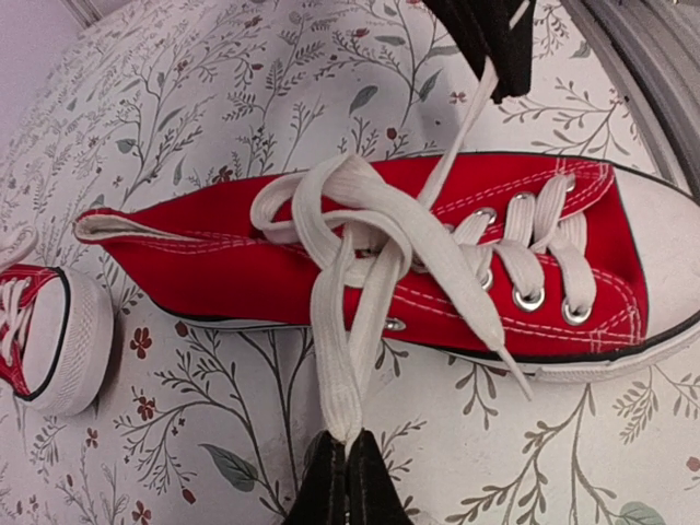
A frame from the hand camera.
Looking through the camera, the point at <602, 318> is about 9 cm away.
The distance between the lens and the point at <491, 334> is 9 cm.
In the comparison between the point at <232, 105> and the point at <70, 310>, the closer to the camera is the point at <70, 310>.
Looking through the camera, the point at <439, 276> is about 9 cm away.
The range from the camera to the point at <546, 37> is 19 cm.
